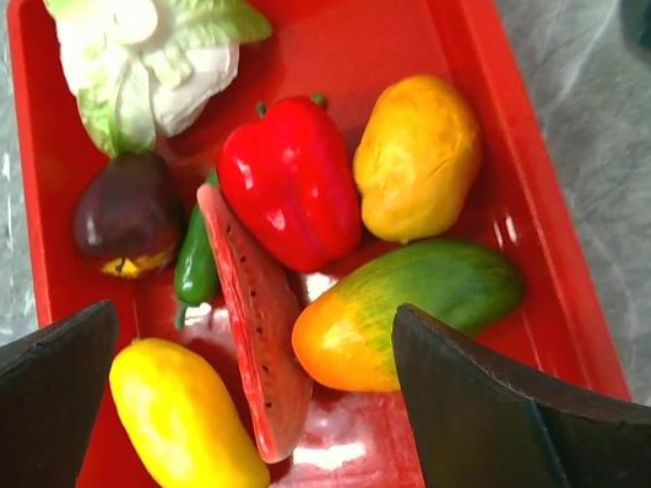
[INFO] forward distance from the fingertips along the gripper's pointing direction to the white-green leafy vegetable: 20.3 cm
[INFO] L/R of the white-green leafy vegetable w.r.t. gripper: left
